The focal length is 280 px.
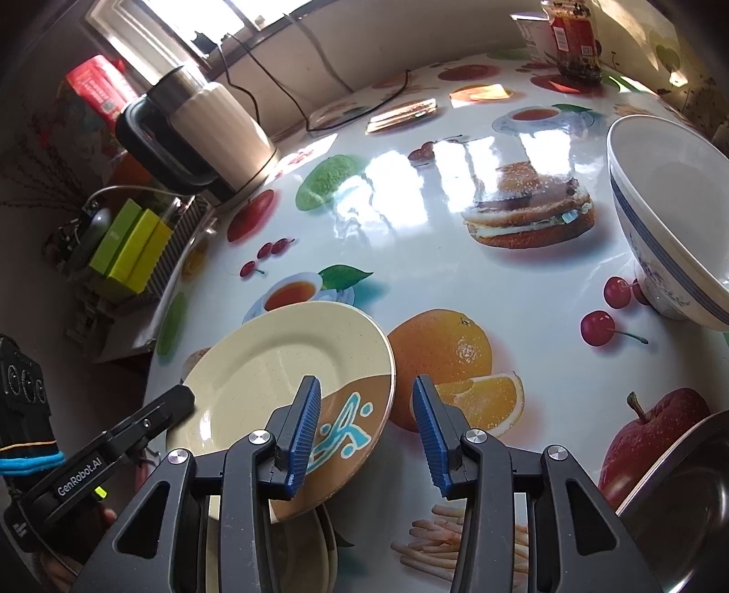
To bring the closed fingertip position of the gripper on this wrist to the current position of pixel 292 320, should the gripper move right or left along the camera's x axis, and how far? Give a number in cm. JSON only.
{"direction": "left", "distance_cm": 4.4}

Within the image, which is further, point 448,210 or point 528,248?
point 448,210

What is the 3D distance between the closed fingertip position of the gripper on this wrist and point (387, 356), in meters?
0.019

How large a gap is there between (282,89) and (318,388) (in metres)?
0.600

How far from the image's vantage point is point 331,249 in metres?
0.213

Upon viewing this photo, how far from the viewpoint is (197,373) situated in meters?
0.165

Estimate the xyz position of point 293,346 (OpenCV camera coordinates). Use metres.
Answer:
(-0.041, 0.021, 0.159)

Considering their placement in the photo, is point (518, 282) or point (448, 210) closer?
point (518, 282)

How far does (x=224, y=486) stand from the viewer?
5.3 centimetres

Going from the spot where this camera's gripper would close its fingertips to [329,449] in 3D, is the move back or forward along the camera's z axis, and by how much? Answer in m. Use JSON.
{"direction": "back", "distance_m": 0.023}

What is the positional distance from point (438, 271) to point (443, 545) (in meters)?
0.149

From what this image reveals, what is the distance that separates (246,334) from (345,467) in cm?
11.2

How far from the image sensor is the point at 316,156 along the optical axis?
0.316m

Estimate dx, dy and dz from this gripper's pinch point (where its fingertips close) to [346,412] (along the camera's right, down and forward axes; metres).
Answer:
(-0.009, 0.008, -0.012)

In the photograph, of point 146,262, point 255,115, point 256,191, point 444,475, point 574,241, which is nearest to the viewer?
point 444,475

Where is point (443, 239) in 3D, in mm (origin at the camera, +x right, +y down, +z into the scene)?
(50, -45, 169)

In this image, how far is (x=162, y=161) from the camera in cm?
23.2

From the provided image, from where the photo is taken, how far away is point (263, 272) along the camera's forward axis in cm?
24.6

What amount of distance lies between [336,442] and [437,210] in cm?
15.8

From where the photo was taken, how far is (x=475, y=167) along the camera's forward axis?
0.185 metres

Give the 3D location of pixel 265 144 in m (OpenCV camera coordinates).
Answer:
(-0.149, -0.249, 0.351)

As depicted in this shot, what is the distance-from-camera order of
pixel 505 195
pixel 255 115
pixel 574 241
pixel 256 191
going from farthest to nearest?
1. pixel 255 115
2. pixel 256 191
3. pixel 505 195
4. pixel 574 241

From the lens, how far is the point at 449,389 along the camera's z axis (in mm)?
128

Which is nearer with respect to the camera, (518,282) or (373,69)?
(518,282)

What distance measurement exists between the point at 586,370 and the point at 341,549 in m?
0.154

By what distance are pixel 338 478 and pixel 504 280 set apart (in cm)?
12.6

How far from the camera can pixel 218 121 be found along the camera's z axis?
277mm
